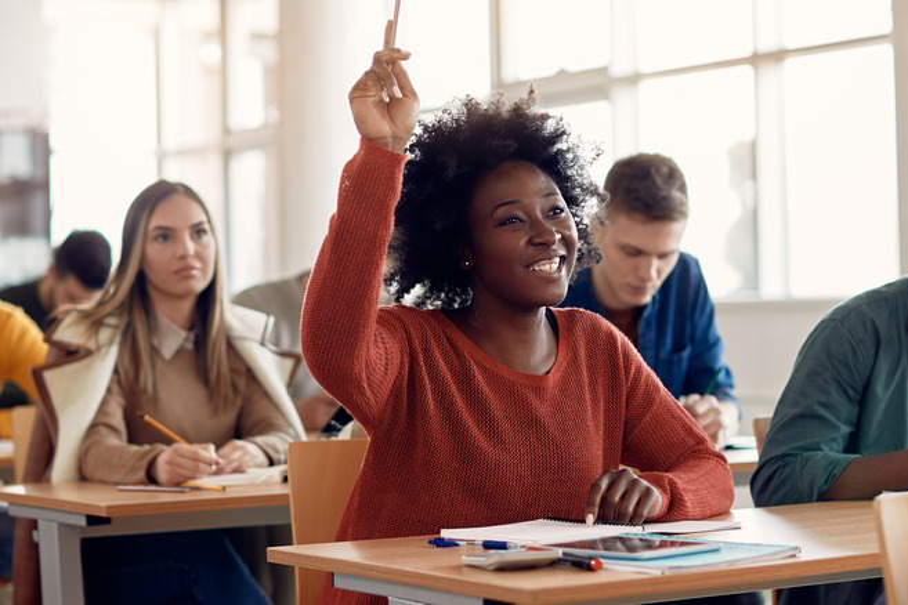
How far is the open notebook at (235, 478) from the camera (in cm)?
298.8
